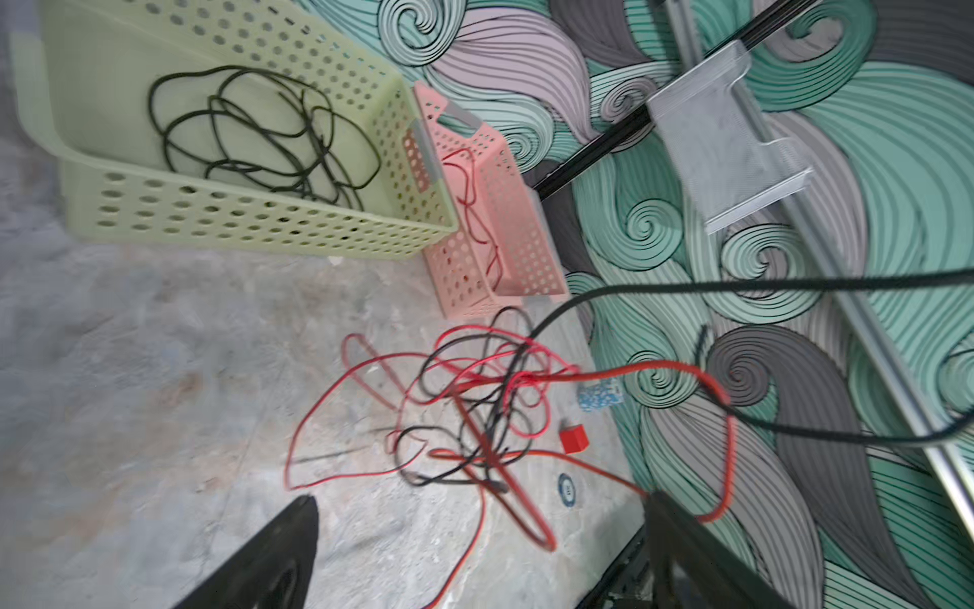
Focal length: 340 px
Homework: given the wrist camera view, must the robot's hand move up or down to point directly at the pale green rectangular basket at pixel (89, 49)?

up

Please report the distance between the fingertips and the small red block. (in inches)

17.7

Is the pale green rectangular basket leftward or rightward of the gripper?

left

